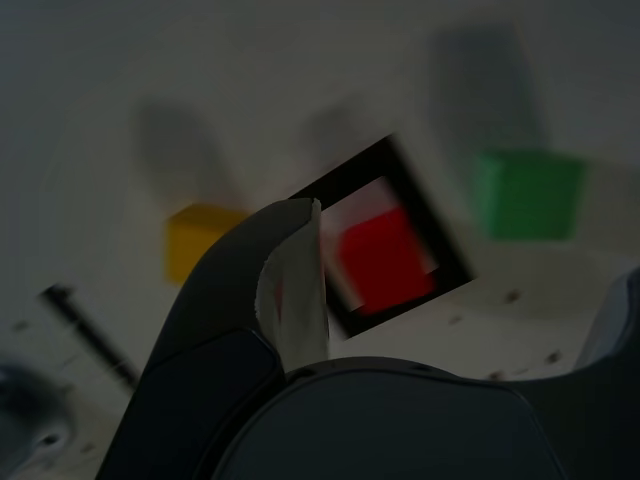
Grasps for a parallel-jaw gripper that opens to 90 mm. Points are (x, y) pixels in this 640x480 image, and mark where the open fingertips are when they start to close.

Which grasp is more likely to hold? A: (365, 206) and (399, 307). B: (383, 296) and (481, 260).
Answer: A

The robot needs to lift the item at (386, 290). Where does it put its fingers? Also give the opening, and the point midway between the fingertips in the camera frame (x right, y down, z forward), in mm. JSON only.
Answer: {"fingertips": [[338, 278], [433, 240]], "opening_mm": 64, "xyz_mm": [42, 12, 244]}

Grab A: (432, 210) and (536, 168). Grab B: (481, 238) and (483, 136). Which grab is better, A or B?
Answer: B

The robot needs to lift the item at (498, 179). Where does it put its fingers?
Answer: [[462, 247], [574, 120]]

